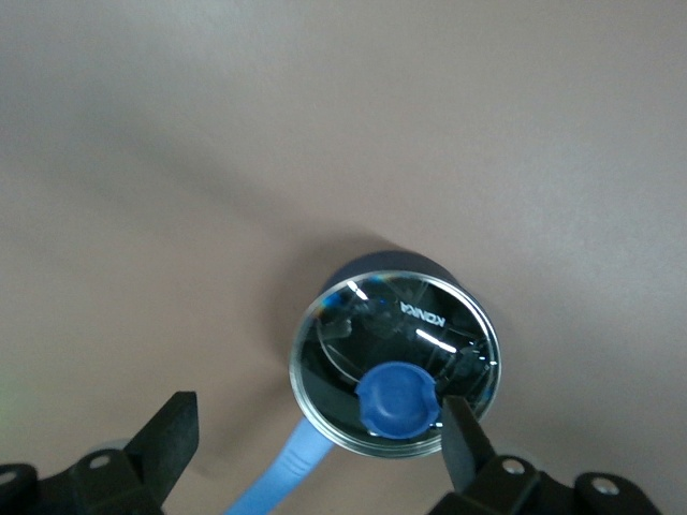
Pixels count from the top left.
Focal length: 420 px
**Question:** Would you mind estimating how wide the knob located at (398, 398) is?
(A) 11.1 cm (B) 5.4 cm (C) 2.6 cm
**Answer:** (B)

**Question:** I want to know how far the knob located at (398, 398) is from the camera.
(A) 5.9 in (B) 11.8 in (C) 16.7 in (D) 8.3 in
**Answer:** (B)

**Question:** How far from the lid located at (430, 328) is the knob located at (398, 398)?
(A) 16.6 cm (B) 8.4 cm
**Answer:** (B)

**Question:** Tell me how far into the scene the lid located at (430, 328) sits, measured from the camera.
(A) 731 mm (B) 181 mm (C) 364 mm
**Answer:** (C)

